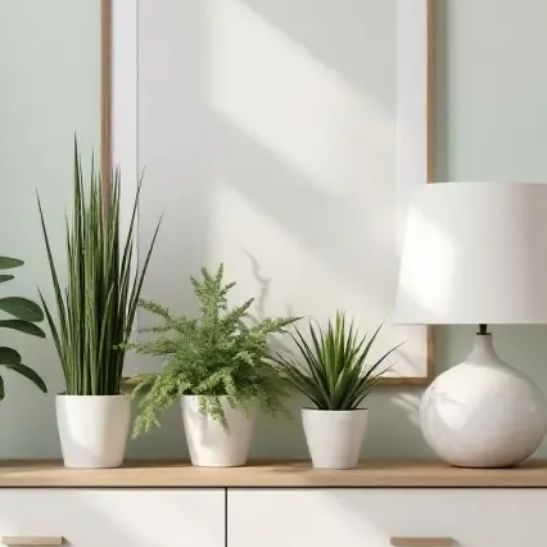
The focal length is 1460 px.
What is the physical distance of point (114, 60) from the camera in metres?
3.04

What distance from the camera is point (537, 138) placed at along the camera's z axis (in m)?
3.10

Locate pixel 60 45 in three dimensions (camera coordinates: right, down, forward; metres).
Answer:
(-0.44, -0.48, 3.06)

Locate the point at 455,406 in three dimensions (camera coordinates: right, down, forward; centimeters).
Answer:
(34, 25, 275)

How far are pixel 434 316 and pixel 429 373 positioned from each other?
328 mm

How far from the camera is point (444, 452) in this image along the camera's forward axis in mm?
2772

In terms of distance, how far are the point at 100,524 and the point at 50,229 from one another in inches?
28.0

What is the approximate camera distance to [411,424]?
305 centimetres

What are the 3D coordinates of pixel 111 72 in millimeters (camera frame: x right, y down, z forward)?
(-337, -416, 3035)

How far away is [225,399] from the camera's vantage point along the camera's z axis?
2697mm

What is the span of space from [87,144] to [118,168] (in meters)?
0.09

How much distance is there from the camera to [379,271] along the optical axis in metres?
3.06

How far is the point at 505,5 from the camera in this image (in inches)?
123

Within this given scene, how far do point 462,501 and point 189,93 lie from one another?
3.36 ft

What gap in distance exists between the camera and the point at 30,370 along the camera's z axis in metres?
2.81

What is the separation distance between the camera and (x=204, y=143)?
10.0 ft

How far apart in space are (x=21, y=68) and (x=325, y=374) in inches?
36.3

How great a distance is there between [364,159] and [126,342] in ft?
2.16
